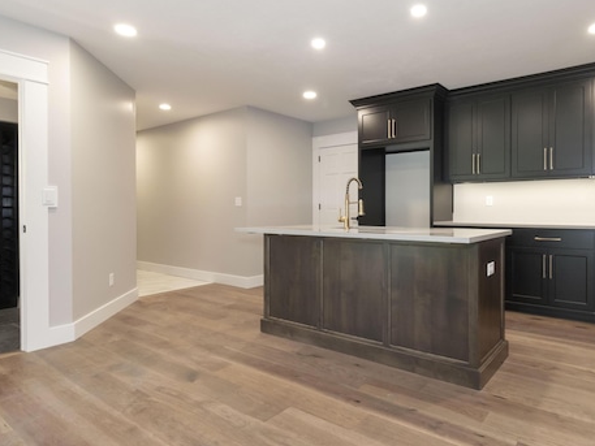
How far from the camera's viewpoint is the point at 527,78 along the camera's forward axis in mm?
3912

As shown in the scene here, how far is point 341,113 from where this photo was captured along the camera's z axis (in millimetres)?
5790

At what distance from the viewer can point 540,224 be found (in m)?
4.02

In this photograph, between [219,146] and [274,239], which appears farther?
[219,146]

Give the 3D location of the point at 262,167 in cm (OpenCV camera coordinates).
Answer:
(-48, -81, 564)

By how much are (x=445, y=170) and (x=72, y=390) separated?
163 inches

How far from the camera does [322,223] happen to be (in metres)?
6.28

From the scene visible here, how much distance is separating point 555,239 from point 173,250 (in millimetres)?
5501

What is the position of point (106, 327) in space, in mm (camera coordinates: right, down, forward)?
(-1767, 975, 3814)

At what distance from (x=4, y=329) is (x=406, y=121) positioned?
183 inches

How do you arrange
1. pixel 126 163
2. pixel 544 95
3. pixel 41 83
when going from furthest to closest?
pixel 126 163, pixel 544 95, pixel 41 83

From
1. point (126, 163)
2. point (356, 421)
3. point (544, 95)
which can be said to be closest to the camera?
point (356, 421)

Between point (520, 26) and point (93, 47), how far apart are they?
11.8ft

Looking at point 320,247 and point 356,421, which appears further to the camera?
point 320,247

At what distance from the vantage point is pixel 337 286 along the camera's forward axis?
9.82 feet

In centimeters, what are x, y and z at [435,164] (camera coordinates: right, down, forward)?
(164, -69, 442)

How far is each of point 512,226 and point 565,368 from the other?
1780 mm

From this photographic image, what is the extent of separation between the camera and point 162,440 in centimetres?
190

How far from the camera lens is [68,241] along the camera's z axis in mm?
3460

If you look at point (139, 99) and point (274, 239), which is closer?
point (274, 239)

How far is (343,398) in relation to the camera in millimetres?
2215

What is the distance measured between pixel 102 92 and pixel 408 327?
361 centimetres

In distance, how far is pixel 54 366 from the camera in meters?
2.89
